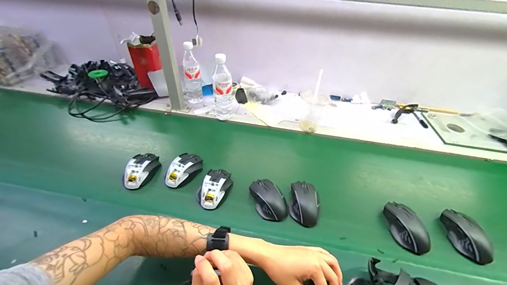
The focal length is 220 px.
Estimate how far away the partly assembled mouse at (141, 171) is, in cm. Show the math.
Endpoints: (151, 153), (126, 188)
Real size: about 11.7 cm
Apparent size = sqrt((151 - 126)^2 + (188 - 153)^2) = 43 px
Distance = focal length * real size / apparent size = 220 * 11.7 / 43 = 59.9 cm
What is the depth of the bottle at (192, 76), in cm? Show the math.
Endpoints: (187, 41), (196, 103)
Real size: about 24.4 cm
Apparent size = sqrt((196 - 187)^2 + (103 - 41)^2) = 63 px
Distance = focal length * real size / apparent size = 220 * 24.4 / 63 = 85.2 cm
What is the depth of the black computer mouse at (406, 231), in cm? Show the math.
Endpoints: (388, 201), (424, 254)
Real size: about 14.5 cm
Apparent size = sqrt((424 - 388)^2 + (254 - 201)^2) = 64 px
Distance = focal length * real size / apparent size = 220 * 14.5 / 64 = 49.8 cm
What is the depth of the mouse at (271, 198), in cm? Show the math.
Endpoints: (263, 179), (278, 222)
Real size: about 11.2 cm
Apparent size = sqrt((278 - 263)^2 + (222 - 179)^2) = 46 px
Distance = focal length * real size / apparent size = 220 * 11.2 / 46 = 53.6 cm
